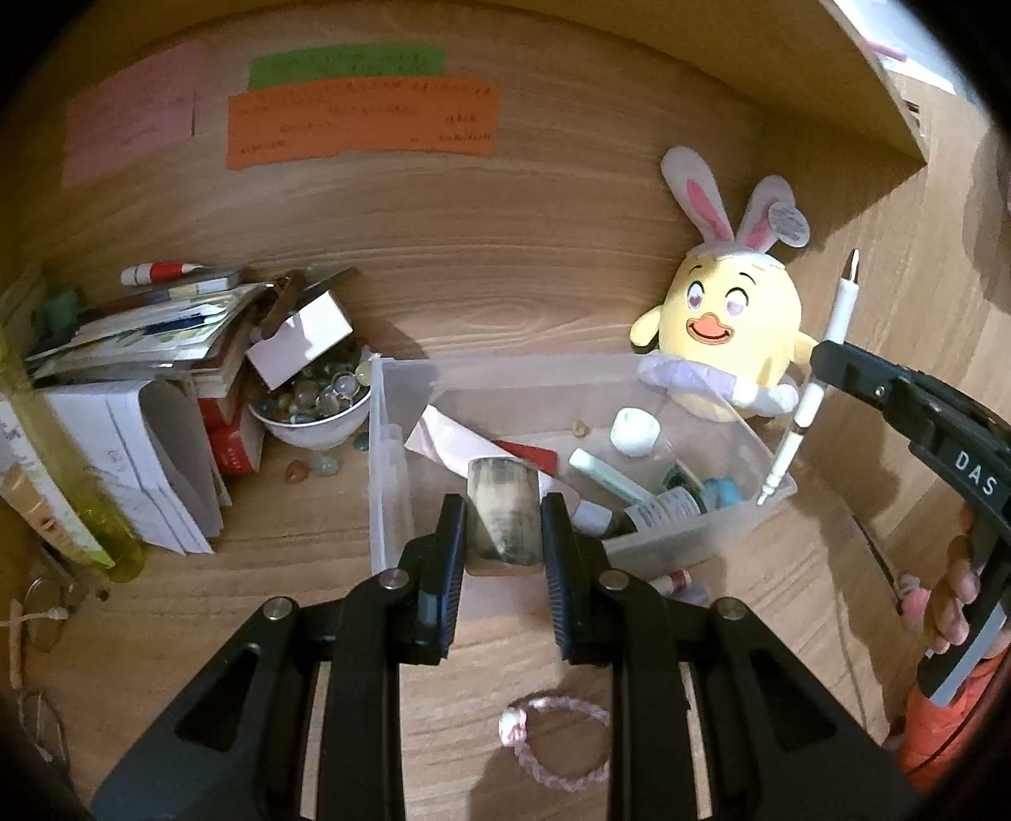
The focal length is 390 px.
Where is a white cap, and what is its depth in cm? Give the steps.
Pixel: (634, 430)
Edge pixels: (625, 455), (644, 410)
Span in pixels = √((644 − 625)² + (455 − 410)²) = 49 px
Real span ≈ 4.2 cm
Distance from the camera = focal length × real span / span in pixels = 390 × 4.2 / 49 = 33.4 cm
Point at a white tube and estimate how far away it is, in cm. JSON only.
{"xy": [442, 436], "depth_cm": 26.0}
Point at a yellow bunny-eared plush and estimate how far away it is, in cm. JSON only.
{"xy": [727, 334], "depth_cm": 30.3}
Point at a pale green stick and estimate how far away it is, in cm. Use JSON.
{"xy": [610, 476], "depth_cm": 27.9}
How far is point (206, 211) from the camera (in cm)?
20.2
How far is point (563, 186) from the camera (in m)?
0.300
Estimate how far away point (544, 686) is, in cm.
16.9
